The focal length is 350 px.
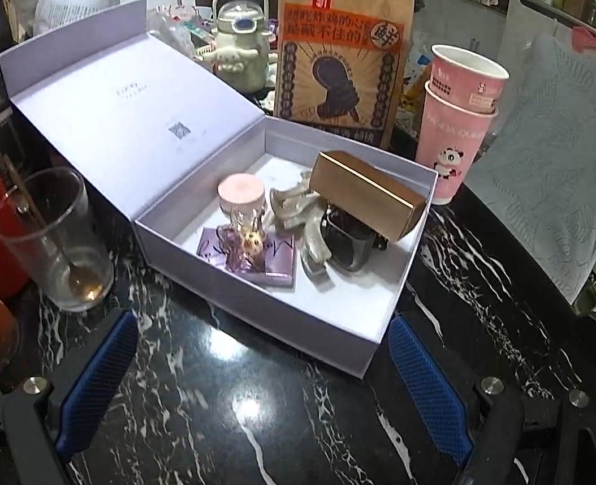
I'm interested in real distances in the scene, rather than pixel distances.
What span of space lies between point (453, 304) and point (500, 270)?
0.086m

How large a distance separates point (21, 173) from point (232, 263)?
0.284m

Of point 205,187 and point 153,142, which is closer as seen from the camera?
point 153,142

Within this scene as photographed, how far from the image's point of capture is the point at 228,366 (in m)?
0.258

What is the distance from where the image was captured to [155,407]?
0.746 ft

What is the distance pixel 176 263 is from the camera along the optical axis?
283 millimetres

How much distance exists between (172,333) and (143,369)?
0.134 feet

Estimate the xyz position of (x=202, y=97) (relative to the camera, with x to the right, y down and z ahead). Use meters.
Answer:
(-0.110, -0.170, 0.373)

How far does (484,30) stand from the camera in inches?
65.73

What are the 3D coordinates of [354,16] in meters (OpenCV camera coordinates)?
(0.068, -0.242, 0.317)

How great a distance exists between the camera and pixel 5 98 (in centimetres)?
25.4

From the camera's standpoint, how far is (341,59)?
357 millimetres

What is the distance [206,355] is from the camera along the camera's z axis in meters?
0.263

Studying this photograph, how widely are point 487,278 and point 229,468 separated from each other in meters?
0.303

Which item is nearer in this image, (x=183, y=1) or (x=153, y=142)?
(x=153, y=142)

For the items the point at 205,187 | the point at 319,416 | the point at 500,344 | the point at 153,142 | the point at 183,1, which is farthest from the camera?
the point at 183,1

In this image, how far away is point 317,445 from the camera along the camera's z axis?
0.222 metres

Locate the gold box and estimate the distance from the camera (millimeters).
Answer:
[366, 192], 288 millimeters
